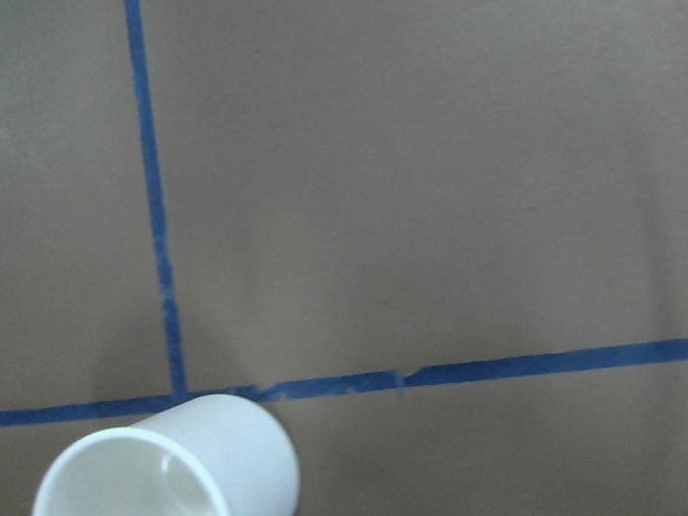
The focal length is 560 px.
range to the spot at pixel (174, 367) = 0.32 metres
camera-to-spot at pixel (87, 395) distance = 0.34 metres
the spot at pixel (98, 367) distance from viewpoint = 0.34 metres
